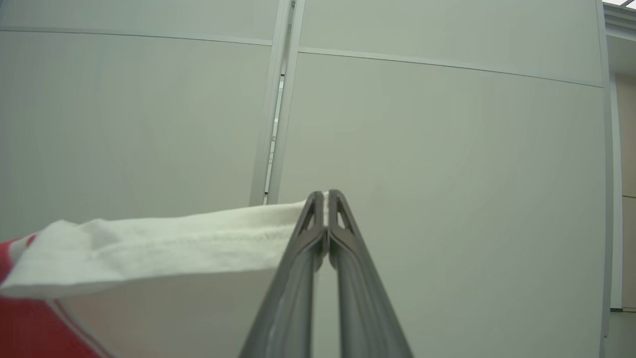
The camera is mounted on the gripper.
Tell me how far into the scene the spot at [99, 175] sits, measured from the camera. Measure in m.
0.692 metres
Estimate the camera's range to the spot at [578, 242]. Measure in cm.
65.7 centimetres
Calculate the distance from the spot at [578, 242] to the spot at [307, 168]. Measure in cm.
79.2 centimetres
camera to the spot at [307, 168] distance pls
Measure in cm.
70.4 centimetres
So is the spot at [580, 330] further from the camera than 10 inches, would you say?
yes
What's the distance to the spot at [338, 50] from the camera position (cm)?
70.2 centimetres
